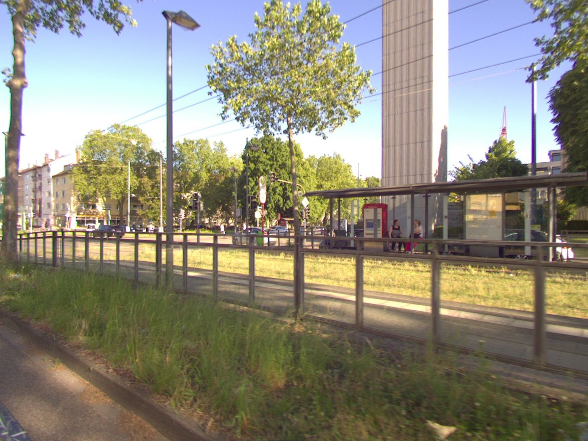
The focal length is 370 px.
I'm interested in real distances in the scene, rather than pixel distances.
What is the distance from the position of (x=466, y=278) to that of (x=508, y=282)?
94cm

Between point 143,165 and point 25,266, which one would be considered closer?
point 25,266

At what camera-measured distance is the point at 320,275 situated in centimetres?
1004

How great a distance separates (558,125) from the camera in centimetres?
3272

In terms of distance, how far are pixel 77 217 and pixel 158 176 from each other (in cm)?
2959

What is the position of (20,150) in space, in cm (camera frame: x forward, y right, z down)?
(911, -702, -174)

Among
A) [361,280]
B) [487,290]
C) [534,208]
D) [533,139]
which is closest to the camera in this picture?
[487,290]

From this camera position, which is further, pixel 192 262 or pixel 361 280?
pixel 192 262

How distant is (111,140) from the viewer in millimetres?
69507

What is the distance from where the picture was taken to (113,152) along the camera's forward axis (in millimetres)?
69712

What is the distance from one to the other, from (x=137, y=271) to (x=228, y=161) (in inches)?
2726

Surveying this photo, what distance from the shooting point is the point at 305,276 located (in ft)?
32.8

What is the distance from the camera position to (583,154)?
29653 mm

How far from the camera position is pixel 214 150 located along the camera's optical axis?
7536cm

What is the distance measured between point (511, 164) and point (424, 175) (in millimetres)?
33161

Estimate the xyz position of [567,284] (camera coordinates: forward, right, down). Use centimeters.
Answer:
(890, 642, 146)

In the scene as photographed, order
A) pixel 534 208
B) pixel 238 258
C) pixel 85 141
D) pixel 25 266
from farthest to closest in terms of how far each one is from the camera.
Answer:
pixel 85 141
pixel 238 258
pixel 534 208
pixel 25 266

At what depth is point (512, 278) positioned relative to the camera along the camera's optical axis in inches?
385

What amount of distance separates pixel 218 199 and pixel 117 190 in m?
20.5

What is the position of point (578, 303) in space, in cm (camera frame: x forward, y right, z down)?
(675, 507, 143)

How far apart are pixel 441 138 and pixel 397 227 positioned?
2586 centimetres

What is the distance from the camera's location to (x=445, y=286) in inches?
326

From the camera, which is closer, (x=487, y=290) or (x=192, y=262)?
(x=487, y=290)
